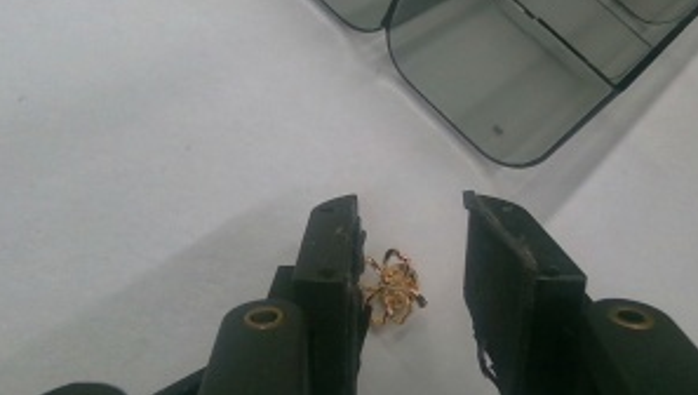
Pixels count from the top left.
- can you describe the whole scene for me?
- two black gripper jaws are open over a plain white surface, with a small shiny gold object, a bit like a spider or a piece of jewellery, between them. behind them, at the top right, is part of a clear, greyish container with compartments.
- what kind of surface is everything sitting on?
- it's a plain white or pale grey surface.
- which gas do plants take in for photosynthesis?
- carbon dioxide
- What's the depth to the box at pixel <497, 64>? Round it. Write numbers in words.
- Eighteen centimetres
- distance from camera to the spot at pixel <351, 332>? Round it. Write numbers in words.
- Eight centimetres
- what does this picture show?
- it shows a black gripper with its jaws open around a small, intricate gold object, with a see-through container nearby.
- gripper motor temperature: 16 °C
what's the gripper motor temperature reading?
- 16 °c
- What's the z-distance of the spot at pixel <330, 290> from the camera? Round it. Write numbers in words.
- Seven centimetres
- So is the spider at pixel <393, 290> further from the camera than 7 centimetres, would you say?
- Yes
